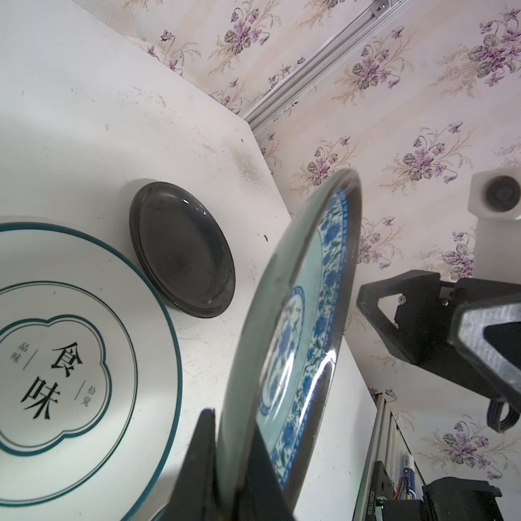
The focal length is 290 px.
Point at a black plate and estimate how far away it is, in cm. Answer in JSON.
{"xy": [181, 250], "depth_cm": 32.6}
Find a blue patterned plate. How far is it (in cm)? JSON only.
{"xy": [304, 316], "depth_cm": 16.7}
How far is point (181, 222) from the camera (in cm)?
34.3
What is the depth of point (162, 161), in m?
0.375
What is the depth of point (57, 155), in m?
0.254
